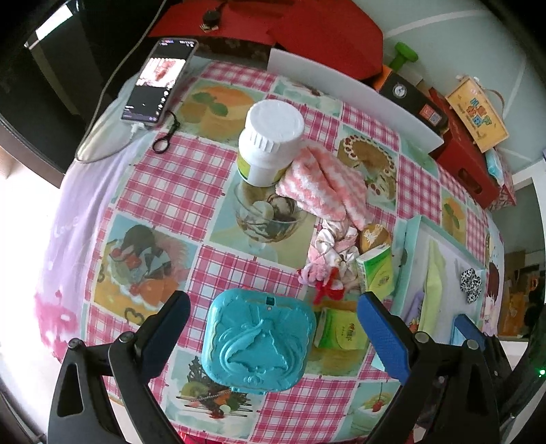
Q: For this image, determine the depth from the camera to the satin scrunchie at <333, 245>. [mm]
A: 228mm
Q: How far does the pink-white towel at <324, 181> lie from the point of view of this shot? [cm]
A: 21.9cm
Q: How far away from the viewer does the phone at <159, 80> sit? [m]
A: 0.214m
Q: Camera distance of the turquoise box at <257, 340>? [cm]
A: 13.4cm
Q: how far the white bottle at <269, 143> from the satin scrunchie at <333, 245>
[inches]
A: 5.2in
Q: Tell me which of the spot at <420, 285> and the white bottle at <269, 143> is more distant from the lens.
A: the spot at <420, 285>
